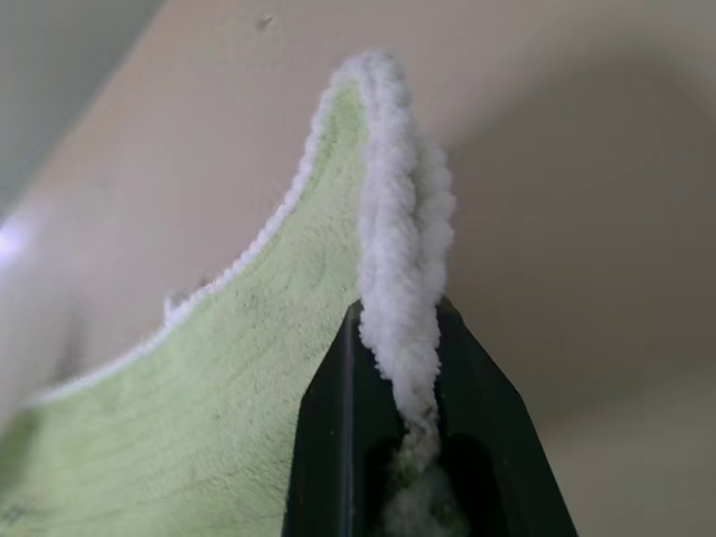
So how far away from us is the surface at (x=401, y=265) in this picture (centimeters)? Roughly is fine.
Approximately 7 centimeters.
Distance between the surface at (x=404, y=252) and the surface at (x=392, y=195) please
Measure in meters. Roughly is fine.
Approximately 0.01 meters.
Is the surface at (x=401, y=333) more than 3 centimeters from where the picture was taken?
Yes.
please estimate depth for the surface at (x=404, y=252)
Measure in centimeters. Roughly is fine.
Approximately 7 centimeters.
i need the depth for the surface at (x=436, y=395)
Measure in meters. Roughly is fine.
Approximately 0.06 meters.
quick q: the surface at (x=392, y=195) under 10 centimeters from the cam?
Yes.
